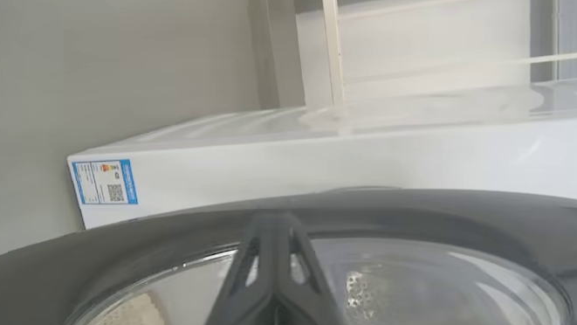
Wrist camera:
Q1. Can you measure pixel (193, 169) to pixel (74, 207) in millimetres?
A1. 216 mm or so.

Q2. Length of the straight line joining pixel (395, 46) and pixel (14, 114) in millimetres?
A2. Straight line: 912 mm.

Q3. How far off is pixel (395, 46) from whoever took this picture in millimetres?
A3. It's about 1146 mm away.

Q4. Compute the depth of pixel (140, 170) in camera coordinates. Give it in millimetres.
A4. I'd estimate 603 mm.

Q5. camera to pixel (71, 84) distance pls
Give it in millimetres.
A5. It's about 648 mm away.

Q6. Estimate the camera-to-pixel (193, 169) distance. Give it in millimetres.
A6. Estimated at 568 mm.

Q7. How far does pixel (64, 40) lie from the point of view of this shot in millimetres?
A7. The depth is 641 mm.

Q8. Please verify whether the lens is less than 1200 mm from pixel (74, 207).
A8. Yep

